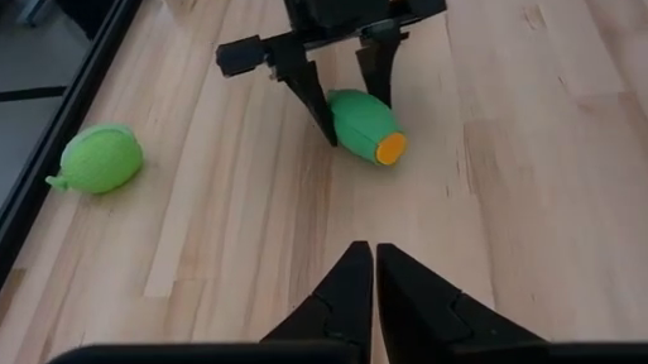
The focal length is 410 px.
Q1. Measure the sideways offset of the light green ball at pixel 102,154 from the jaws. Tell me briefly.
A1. Estimate: 8 inches left.

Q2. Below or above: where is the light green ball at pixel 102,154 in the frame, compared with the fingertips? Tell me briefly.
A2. In the frame, the light green ball at pixel 102,154 is above the fingertips.

